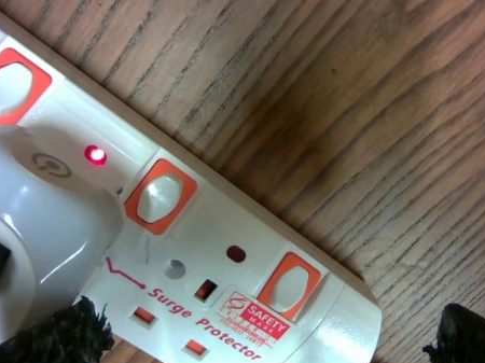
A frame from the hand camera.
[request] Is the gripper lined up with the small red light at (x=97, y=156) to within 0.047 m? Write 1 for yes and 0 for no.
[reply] 0
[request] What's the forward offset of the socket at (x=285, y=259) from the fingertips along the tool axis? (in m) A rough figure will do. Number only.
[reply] 0.03
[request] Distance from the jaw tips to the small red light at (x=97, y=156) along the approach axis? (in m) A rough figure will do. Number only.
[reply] 0.03
